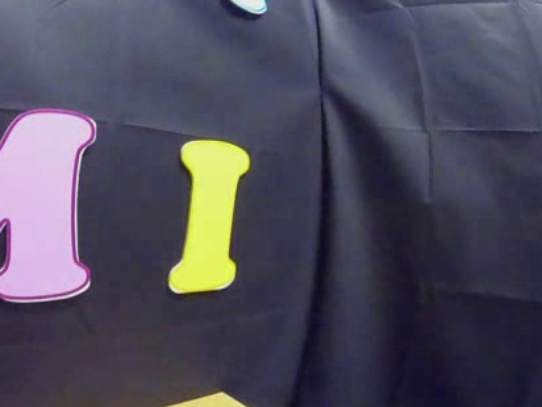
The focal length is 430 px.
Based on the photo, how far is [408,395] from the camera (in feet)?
2.706

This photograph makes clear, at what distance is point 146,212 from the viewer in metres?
0.592

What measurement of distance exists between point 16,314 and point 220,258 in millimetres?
350

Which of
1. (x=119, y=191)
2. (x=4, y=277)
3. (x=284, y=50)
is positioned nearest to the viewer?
(x=4, y=277)

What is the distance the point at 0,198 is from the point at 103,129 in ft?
0.581

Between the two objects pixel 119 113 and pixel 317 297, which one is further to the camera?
pixel 317 297

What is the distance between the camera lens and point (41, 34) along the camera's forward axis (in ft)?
1.506

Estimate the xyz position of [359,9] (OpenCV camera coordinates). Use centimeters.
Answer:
(23.4, -47.7, 83.5)

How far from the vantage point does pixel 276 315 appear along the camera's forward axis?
0.831 metres

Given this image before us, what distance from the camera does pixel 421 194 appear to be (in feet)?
2.709

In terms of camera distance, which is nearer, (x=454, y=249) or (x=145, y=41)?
(x=145, y=41)

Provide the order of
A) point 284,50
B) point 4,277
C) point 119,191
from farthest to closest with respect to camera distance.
point 284,50
point 119,191
point 4,277

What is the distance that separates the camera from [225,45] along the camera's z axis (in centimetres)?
67.5

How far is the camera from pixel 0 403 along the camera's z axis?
45.8 cm

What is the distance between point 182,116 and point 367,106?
42.3cm

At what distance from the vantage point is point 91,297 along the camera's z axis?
1.770 ft

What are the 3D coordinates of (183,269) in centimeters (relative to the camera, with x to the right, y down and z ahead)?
(-13.8, 11.9, 65.3)

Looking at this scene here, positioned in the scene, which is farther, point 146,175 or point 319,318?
point 319,318

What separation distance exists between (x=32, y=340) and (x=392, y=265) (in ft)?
2.306

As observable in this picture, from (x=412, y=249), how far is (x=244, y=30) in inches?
22.26

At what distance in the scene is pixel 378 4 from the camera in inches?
32.04

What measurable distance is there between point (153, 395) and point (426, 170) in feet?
2.344

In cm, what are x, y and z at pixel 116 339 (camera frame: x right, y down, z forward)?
(-22.9, 23.6, 57.9)
